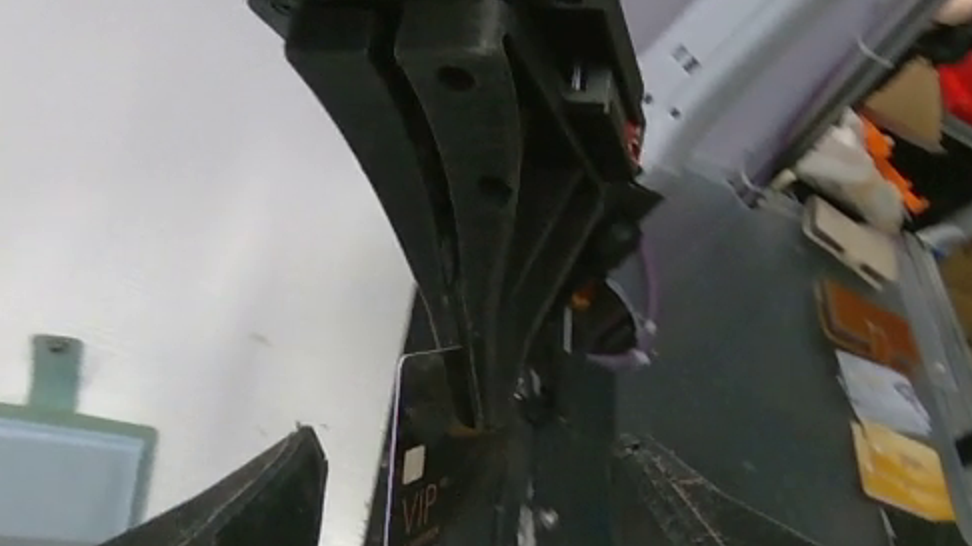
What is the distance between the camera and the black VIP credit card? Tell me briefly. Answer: It's about 0.211 meters away.
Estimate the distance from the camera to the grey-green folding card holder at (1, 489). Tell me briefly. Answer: I'd say 0.357 meters.
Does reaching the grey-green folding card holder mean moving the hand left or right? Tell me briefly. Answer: Should be left.
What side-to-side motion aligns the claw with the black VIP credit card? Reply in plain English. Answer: Roughly 0.008 meters to the left for the black VIP credit card.
